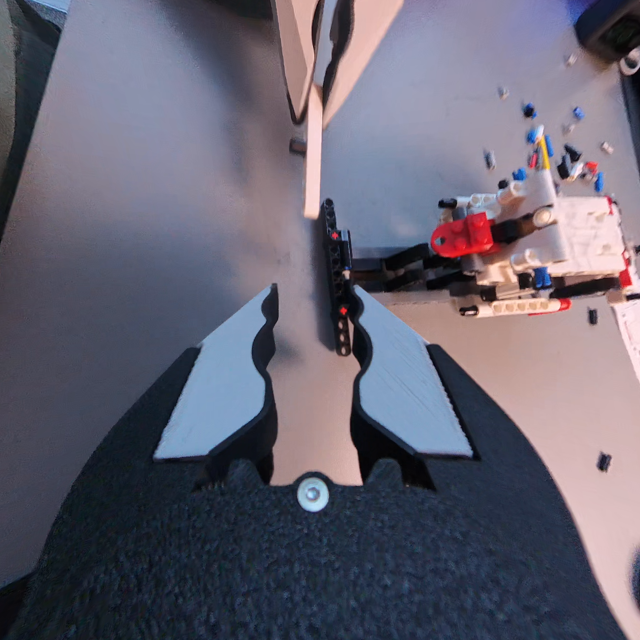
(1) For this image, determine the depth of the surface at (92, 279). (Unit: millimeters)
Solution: It's roughly 139 mm from the lens.
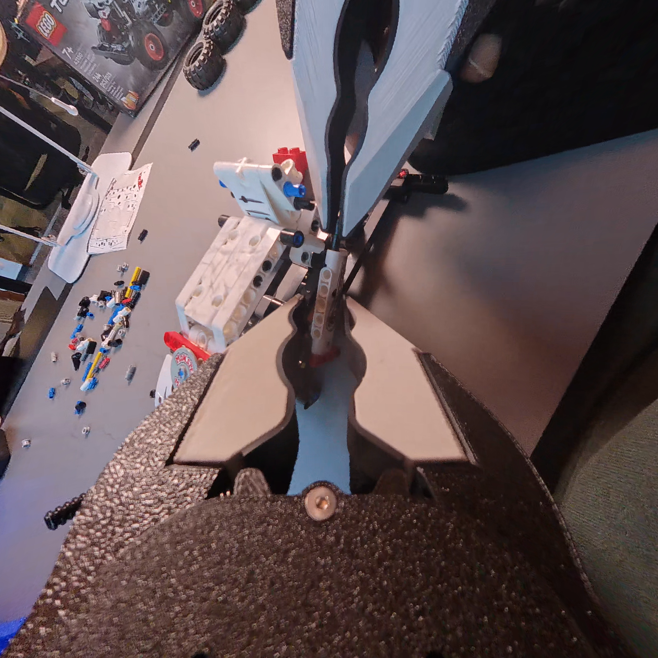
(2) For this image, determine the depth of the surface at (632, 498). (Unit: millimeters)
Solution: It's roughly 89 mm from the lens.
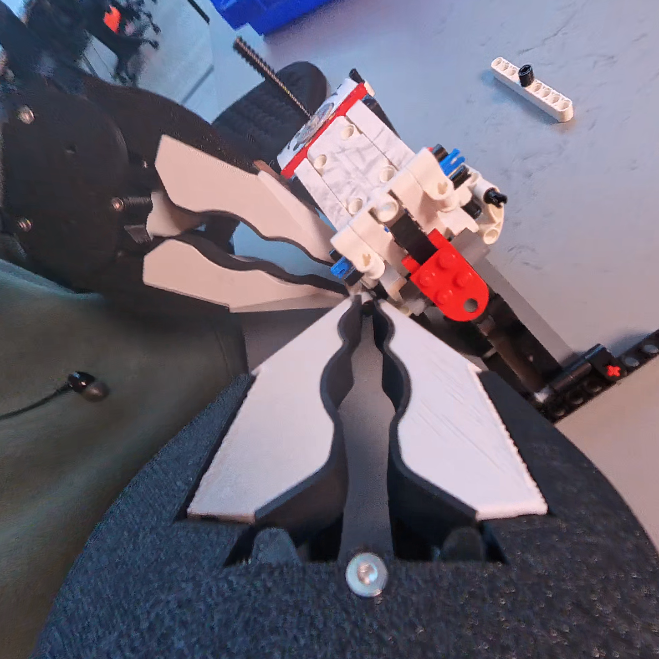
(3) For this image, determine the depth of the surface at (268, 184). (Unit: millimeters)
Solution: It's roughly 162 mm from the lens.
